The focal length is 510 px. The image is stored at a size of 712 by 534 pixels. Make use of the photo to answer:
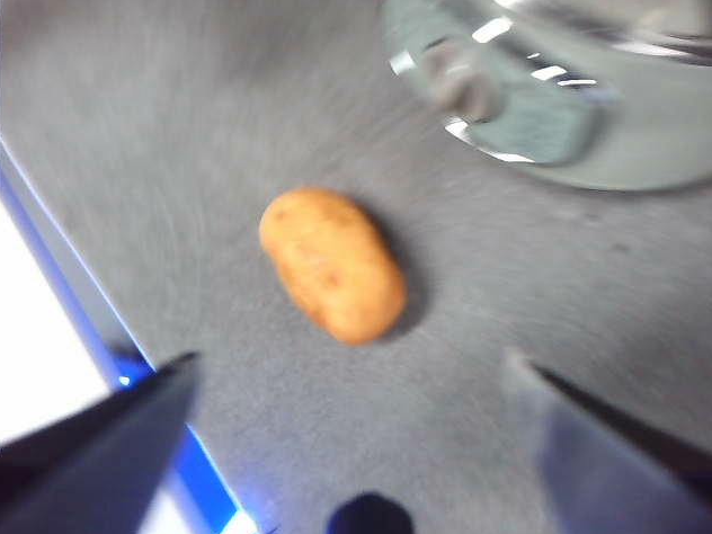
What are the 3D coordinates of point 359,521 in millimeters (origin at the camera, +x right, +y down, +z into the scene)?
(2, 135, 270)

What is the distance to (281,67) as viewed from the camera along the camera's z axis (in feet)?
1.101

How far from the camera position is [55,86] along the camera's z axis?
34.7cm

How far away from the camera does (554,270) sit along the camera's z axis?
11.43 inches

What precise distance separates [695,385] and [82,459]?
301 mm

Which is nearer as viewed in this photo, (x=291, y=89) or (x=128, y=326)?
(x=128, y=326)

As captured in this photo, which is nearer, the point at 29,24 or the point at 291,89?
the point at 291,89

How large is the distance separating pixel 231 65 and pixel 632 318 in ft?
0.957

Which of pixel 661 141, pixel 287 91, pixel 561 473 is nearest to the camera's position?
pixel 561 473

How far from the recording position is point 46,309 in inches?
12.43

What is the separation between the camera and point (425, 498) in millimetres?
271

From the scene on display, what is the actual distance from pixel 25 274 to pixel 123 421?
297 millimetres

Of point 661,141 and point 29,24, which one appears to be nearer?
point 661,141

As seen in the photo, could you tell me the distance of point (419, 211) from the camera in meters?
0.306

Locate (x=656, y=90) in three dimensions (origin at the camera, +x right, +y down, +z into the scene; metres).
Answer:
(0.110, -0.065, 0.185)

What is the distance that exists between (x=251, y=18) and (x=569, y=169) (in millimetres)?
233

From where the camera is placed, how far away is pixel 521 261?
29.3 cm

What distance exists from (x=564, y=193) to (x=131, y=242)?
0.868 ft

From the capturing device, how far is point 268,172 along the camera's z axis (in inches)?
12.58

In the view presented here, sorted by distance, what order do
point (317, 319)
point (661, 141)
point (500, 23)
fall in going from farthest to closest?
point (317, 319)
point (661, 141)
point (500, 23)

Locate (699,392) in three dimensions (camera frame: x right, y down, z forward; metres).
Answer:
(0.184, 0.067, 0.270)

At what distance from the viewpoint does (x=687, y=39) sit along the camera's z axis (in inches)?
6.68

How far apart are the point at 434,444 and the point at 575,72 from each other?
0.195 meters
